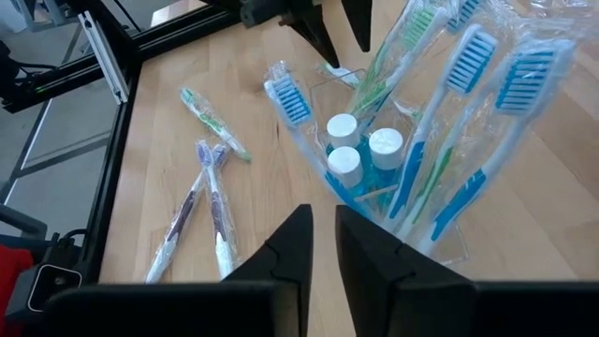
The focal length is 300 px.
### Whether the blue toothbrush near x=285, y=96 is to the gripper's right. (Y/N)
N

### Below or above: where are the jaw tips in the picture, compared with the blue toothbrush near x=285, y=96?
In the picture, the jaw tips are below the blue toothbrush near x=285, y=96.

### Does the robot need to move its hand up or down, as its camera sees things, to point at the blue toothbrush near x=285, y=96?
To line up on the blue toothbrush near x=285, y=96, the camera view shows the gripper should go up.

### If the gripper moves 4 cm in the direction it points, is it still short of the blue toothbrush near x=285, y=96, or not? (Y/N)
Y

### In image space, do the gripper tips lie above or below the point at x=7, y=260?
In the frame, the gripper tips are above the point at x=7, y=260.

